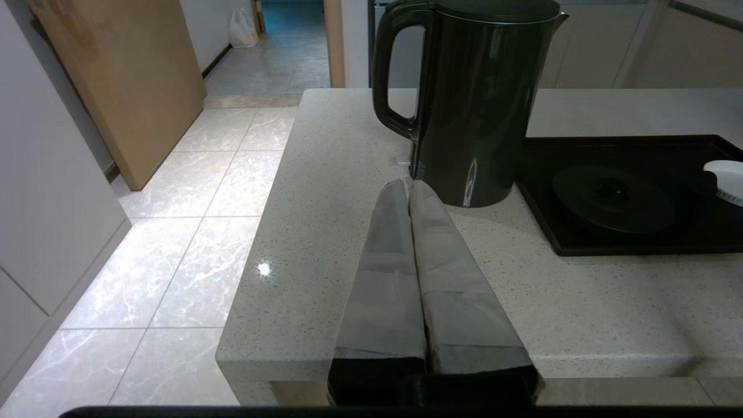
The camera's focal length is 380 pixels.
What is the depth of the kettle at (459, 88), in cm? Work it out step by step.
Actual size ≈ 18.4 cm
Edges: (373, 61), (530, 112)
Size in pixels = sqrt((530 - 373)^2 + (112 - 61)^2) = 165 px
Distance from the camera = focal length * actual size / size in pixels = 380 * 18.4 / 165 = 42.4 cm
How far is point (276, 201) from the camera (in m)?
0.492
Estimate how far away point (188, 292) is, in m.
1.467
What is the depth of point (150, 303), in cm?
143.3
